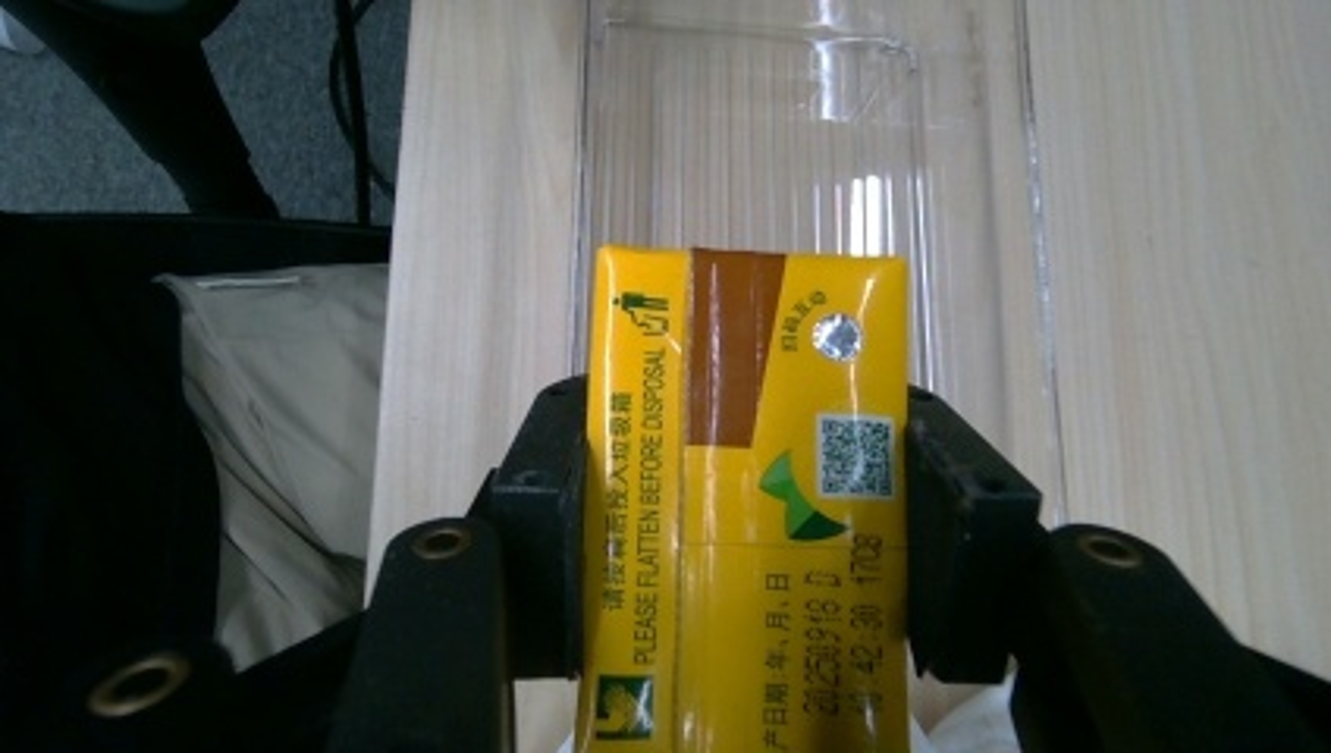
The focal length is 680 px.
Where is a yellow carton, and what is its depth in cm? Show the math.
Location: (745, 525)
Endpoints: (588, 500), (902, 500)
Size in pixels = 902 - 588 = 314 px
Real size ≈ 3.3 cm
Depth = focal length * real size / size in pixels = 680 * 3.3 / 314 = 7.1 cm
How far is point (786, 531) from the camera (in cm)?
7.0
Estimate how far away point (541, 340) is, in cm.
27.8
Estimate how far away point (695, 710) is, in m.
0.068
